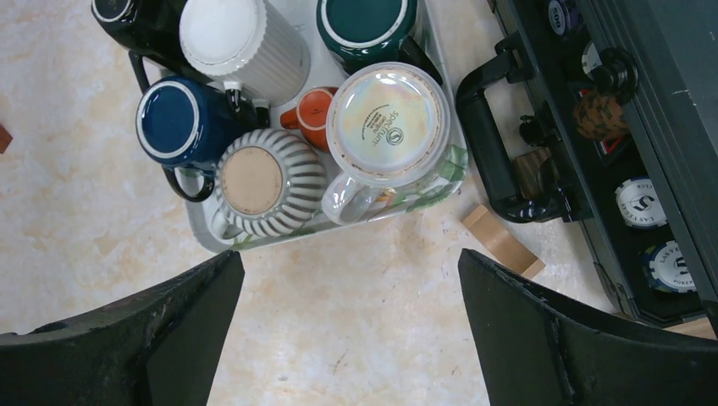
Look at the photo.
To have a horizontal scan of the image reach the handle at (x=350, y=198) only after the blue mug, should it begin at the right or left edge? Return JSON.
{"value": "left"}
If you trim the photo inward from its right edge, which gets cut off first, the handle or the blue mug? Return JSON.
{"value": "the handle"}
